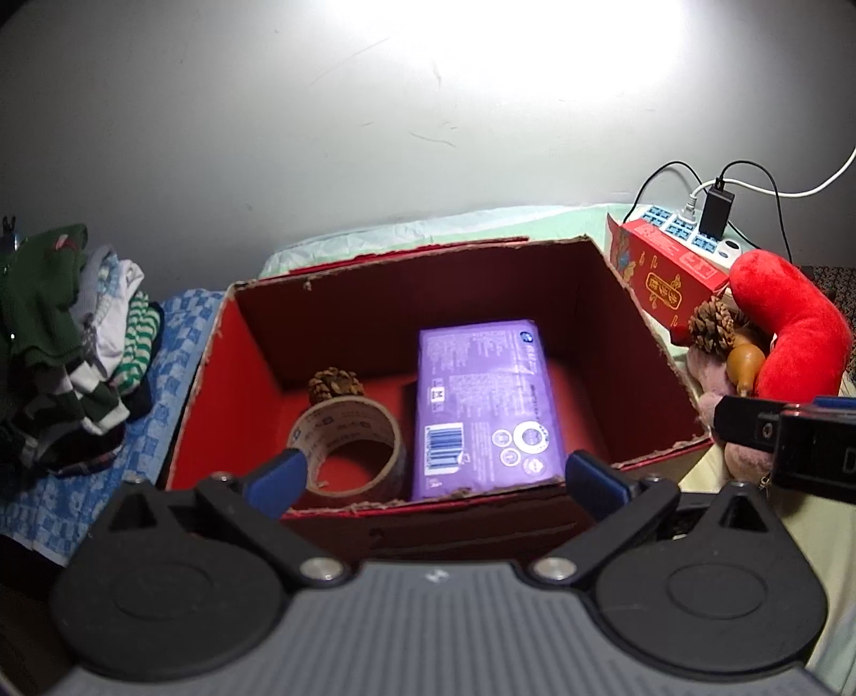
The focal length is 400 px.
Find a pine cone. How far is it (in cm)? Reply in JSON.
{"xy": [331, 383], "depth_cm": 30.7}
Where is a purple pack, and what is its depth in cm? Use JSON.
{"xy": [486, 411], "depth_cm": 25.5}
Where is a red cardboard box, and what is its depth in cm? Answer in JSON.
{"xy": [625, 405], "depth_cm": 25.9}
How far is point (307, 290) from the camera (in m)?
0.287
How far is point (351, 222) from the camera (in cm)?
54.6
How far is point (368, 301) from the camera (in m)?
0.303
